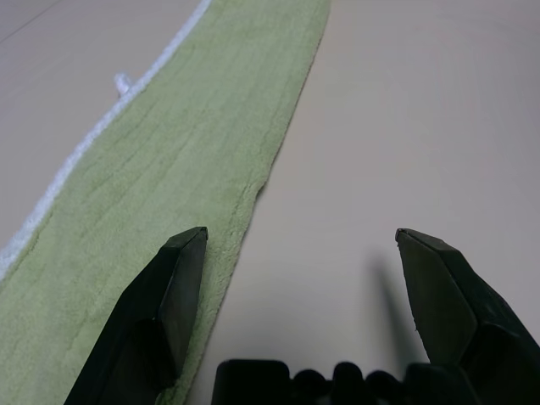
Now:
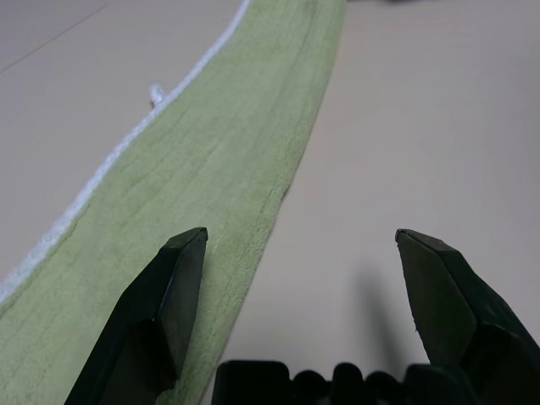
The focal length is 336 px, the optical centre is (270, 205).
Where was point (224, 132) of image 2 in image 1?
[194, 126]
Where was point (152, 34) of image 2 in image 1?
[118, 18]
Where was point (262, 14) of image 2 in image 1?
out of view
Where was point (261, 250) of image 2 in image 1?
[235, 256]
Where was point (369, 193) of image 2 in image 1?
[350, 187]
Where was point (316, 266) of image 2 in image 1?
[294, 271]
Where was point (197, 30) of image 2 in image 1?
[167, 13]
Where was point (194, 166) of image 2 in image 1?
[162, 166]
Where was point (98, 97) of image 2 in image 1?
[61, 90]
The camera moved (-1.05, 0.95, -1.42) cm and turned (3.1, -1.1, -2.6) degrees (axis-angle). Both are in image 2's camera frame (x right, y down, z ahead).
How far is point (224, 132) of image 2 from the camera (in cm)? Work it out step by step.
In image 1: (194, 126)
Lens distortion: small
Without the rotation = (194, 126) rotated by (-3.1, 1.1, 2.6) degrees = (205, 142)
Disparity in x = 205 − 224 = -19 px
Pixels from centre = 205 − 270 = -65 px
Depth = (focal length × move right − pixels from centre × move ahead) / disparity = (336 × (-1.05) − (-65) × (-1.42)) / (-19) = (-352.8 − 92.3) / (-19) = -445.1 / (-19) = 23.4 cm
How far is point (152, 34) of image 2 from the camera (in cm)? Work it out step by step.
In image 1: (118, 18)
Lens distortion: small
Without the rotation = (118, 18) rotated by (-3.1, 1.1, 2.6) degrees = (138, 36)
Disparity in x = 138 − 152 = -14 px
Pixels from centre = 138 − 270 = -132 px
Depth = (focal length × move right − pixels from centre × move ahead) / disparity = (336 × (-1.05) − (-132) × (-1.42)) / (-14) = (-352.8 − 187.44) / (-14) = -540.24 / (-14) = 38.6 cm
